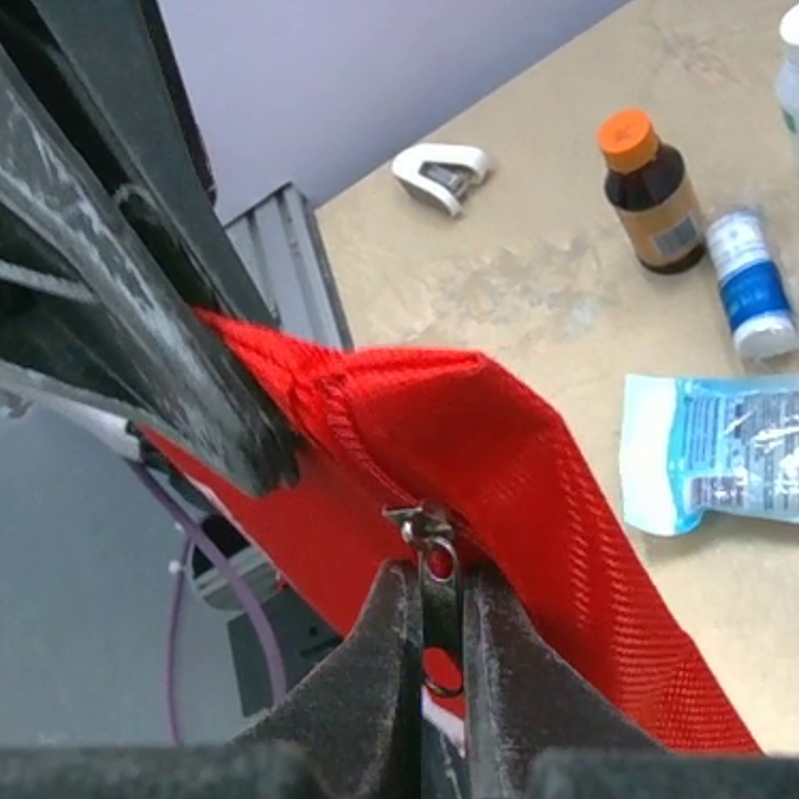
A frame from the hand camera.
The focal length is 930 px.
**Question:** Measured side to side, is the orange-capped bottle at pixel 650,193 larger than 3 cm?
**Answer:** yep

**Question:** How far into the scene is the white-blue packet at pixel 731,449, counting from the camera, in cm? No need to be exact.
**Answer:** 46 cm

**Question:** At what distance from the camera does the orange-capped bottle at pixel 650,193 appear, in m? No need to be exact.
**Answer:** 0.49 m

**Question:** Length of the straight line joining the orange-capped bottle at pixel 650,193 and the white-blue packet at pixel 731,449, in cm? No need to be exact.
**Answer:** 14 cm

